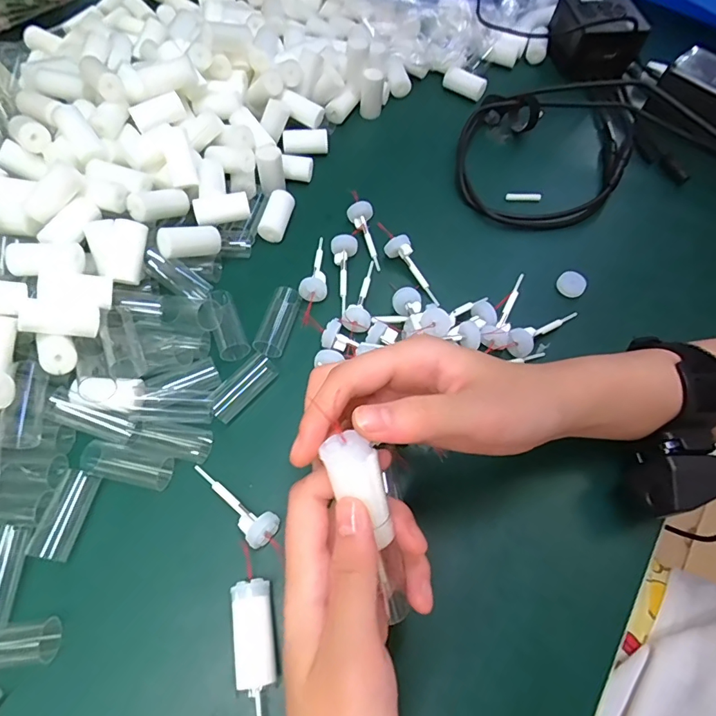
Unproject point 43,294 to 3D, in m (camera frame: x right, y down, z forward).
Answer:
(-0.192, -0.039, 0.285)

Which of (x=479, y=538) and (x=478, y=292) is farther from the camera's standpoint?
(x=478, y=292)

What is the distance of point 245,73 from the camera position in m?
0.433

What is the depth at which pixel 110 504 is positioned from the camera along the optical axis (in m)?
0.283

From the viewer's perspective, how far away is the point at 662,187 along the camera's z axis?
44.2 cm

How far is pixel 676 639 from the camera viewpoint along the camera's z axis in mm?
380

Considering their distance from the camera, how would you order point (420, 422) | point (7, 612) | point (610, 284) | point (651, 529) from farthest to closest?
1. point (610, 284)
2. point (651, 529)
3. point (7, 612)
4. point (420, 422)

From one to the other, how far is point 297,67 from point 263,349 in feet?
0.861

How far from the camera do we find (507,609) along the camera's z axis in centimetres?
26.4

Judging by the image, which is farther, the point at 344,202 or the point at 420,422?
the point at 344,202

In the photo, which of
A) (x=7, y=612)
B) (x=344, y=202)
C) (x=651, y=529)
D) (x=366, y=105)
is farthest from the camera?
(x=366, y=105)

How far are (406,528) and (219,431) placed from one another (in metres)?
0.151

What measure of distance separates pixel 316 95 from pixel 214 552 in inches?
15.56

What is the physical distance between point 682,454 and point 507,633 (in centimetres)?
14.0

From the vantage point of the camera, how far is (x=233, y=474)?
29.4 cm

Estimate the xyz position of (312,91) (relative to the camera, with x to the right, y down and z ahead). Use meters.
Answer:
(-0.042, -0.245, 0.430)

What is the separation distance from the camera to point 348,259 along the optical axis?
375mm

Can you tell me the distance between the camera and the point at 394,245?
369 millimetres

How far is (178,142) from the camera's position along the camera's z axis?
35.2 cm

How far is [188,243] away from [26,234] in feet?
0.356

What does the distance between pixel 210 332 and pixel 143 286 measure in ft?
0.193

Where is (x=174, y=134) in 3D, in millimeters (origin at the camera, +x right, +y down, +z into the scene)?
(-138, -169, 352)
